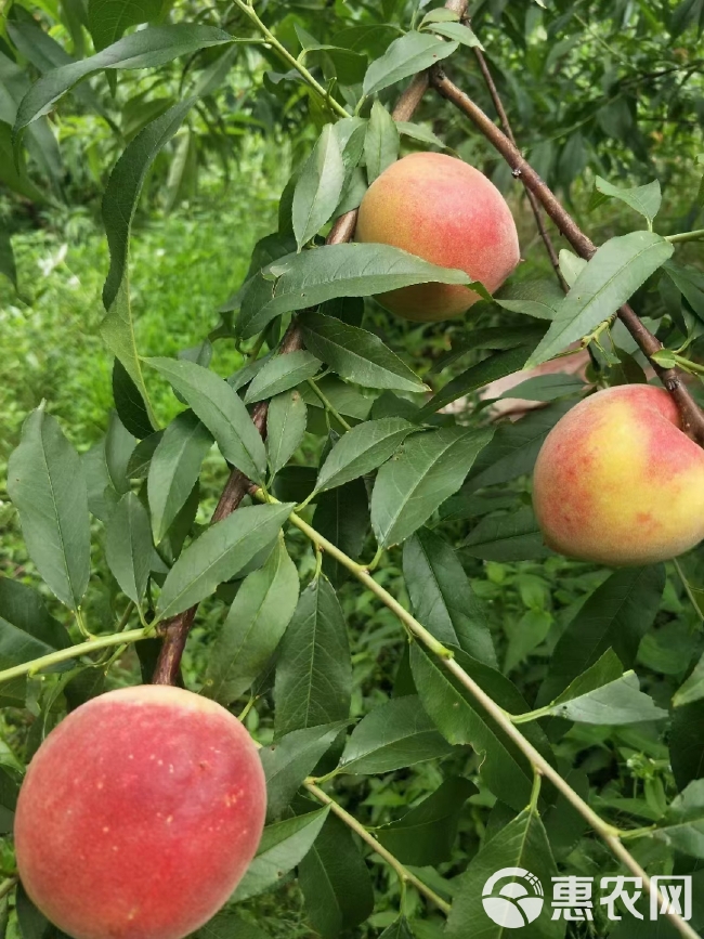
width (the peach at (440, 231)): 0.072 m
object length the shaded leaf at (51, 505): 0.077 m
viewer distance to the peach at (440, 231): 0.518 m
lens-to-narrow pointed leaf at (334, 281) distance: 0.485 m
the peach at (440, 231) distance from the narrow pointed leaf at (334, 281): 0.063 m
